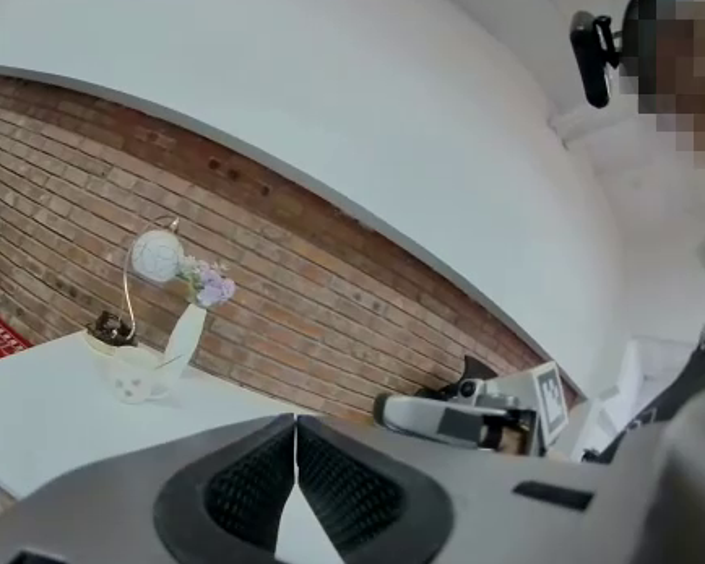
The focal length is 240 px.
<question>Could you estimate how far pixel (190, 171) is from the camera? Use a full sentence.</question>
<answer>In this image, the depth of pixel (190, 171) is roughly 644 mm.</answer>
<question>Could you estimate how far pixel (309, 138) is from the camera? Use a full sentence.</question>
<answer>In this image, the depth of pixel (309, 138) is roughly 665 mm.</answer>
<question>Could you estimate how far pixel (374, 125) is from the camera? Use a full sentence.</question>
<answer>In this image, the depth of pixel (374, 125) is roughly 756 mm.</answer>
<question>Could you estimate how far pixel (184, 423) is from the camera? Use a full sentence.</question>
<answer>In this image, the depth of pixel (184, 423) is roughly 385 mm.</answer>
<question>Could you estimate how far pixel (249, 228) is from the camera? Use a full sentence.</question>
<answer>In this image, the depth of pixel (249, 228) is roughly 728 mm.</answer>
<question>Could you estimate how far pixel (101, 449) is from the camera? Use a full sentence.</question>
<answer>In this image, the depth of pixel (101, 449) is roughly 197 mm.</answer>
